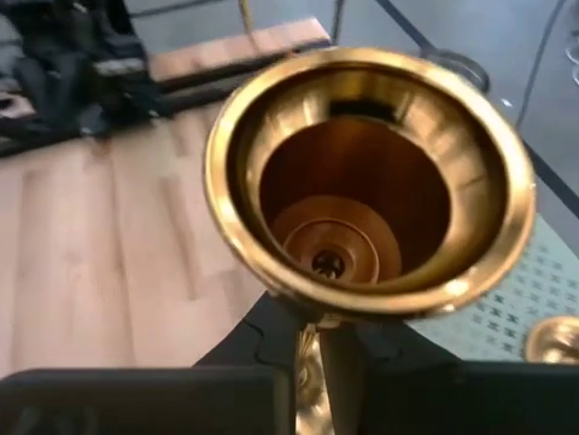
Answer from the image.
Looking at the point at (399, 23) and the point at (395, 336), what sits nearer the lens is the point at (395, 336).
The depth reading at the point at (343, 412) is eight centimetres.
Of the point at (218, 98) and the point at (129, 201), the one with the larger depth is the point at (218, 98).
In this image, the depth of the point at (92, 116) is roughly fifty-nine centimetres.
